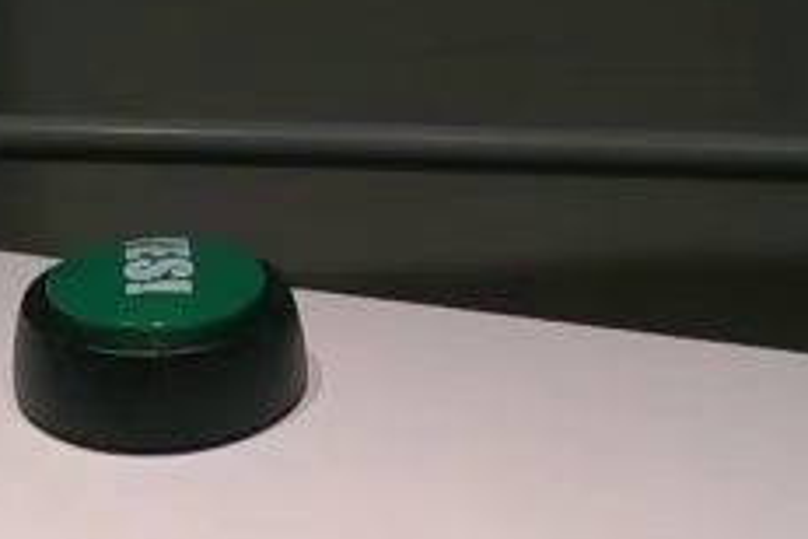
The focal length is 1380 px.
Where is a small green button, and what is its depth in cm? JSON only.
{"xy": [159, 288], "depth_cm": 38.1}
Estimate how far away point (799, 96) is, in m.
0.88
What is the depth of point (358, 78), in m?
0.91
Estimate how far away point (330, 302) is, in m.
0.47
